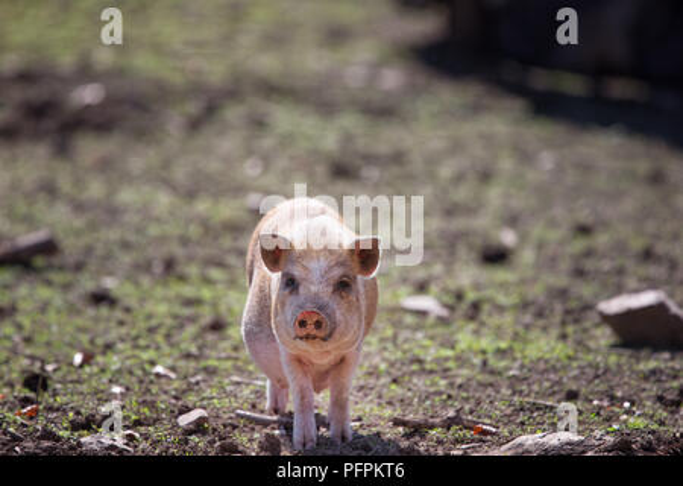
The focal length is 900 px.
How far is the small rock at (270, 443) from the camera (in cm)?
453.1
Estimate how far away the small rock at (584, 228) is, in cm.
876.6
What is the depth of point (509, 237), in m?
8.703
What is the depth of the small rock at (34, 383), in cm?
566.4
